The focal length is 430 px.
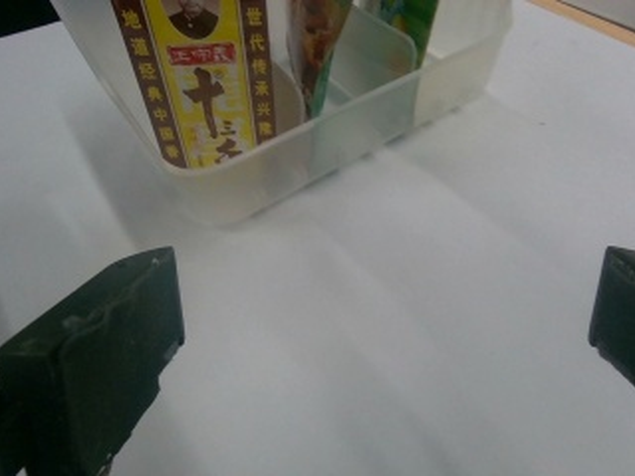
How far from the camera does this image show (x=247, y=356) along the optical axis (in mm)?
194

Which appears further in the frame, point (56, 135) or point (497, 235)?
point (56, 135)

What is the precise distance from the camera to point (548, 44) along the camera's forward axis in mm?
324

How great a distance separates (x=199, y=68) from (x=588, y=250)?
0.676ft

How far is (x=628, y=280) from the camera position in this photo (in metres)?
0.07

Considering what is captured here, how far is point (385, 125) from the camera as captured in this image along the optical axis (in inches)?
9.70

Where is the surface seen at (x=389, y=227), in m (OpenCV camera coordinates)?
(0.039, -0.006, 0.228)

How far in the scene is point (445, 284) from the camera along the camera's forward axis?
0.20 meters

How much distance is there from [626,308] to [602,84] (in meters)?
0.29

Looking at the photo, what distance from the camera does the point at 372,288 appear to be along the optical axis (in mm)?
208

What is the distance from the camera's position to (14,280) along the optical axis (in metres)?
0.23

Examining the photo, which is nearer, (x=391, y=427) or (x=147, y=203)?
(x=391, y=427)

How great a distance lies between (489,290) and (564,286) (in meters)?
0.04

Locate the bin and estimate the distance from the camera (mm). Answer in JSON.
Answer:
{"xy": [346, 139], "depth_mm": 233}

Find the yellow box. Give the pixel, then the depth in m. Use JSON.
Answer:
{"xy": [197, 80], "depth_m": 0.197}

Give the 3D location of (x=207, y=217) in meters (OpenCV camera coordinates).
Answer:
(-0.056, -0.011, 0.226)

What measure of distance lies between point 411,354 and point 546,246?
9.2 centimetres

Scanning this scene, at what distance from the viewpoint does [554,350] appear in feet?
0.59
